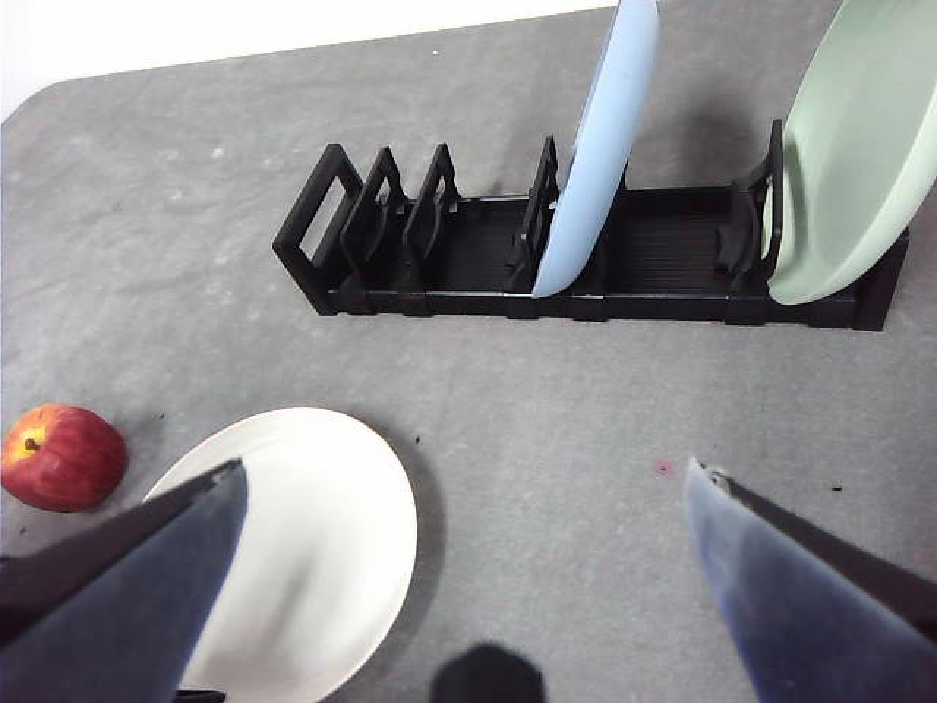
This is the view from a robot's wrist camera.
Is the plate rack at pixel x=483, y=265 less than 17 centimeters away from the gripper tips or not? No
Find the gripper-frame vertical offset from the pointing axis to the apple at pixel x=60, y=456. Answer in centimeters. 14.9 centimeters down
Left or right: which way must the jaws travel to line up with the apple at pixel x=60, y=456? Left
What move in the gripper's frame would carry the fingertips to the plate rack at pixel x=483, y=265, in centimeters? 0.4 centimeters to the right, 5.2 centimeters down and 38.2 centimeters forward
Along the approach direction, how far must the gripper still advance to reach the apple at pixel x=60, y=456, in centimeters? 26.3 centimeters
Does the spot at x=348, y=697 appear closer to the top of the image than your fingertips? No
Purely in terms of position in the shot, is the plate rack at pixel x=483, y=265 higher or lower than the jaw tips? Higher
